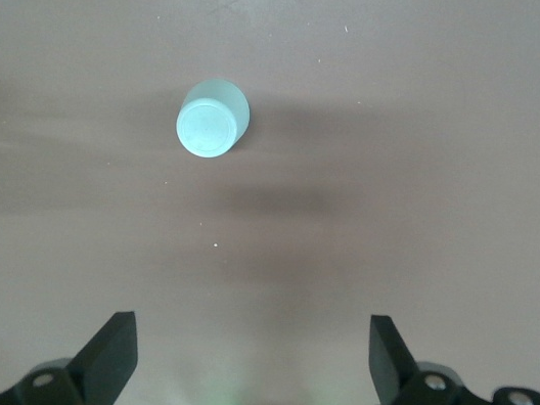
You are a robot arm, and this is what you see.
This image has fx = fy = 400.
Figure out whether the light blue tapered cup lies left or right of the hand. Answer in JSON. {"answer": "left"}
Is it an upward or downward move in the gripper's image to point at the light blue tapered cup? Answer in JSON. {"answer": "up"}
Along the approach axis only, how far from the fingertips to the light blue tapered cup (cm)? Answer in JSON. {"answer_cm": 21.3}
